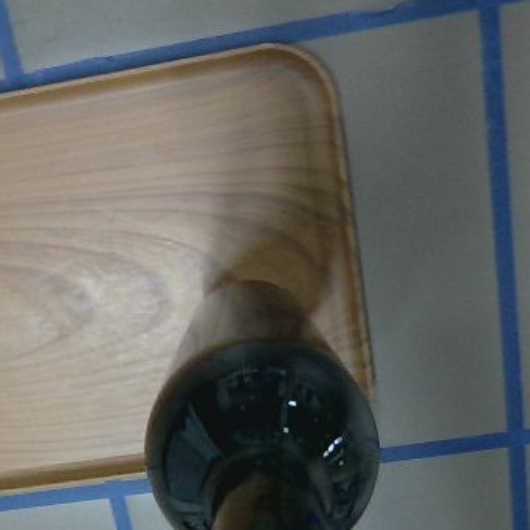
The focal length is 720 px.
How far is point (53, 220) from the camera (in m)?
0.394
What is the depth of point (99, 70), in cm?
37.3
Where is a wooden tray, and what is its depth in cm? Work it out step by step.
Location: (8, 256)
Edges: (42, 89), (114, 474)
Size in the image = sqrt((114 - 42)^2 + (474 - 89)^2) = 392 px
Actual size ≈ 22.5 cm
Distance from the camera = focal length * actual size / size in the image = 720 * 22.5 / 392 = 41.3 cm
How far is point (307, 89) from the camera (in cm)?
36.8
